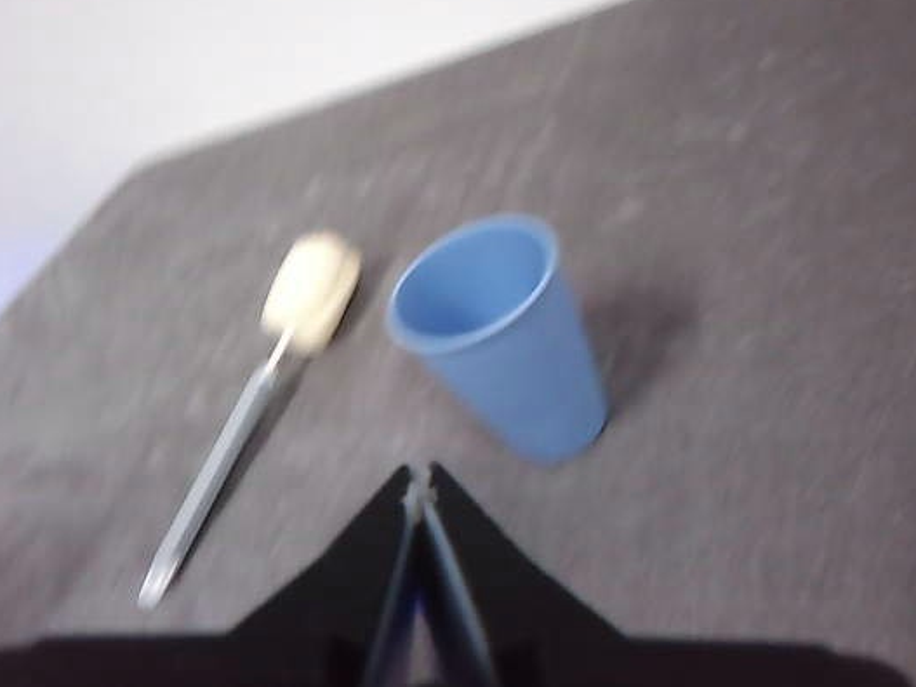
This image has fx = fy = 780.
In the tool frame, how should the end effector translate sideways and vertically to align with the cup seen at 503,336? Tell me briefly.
It's 35 millimeters to the right and 45 millimeters down.
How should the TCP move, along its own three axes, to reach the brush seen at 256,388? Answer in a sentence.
You'd move 110 millimeters to the left, 154 millimeters down and 364 millimeters forward.
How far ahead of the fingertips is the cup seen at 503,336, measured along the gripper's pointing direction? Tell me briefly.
Looks like 184 millimeters.
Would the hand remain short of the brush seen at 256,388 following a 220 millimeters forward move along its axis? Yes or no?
yes
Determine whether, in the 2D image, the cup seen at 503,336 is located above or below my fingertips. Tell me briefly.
The cup seen at 503,336 appears above the fingertips in the 2D image.
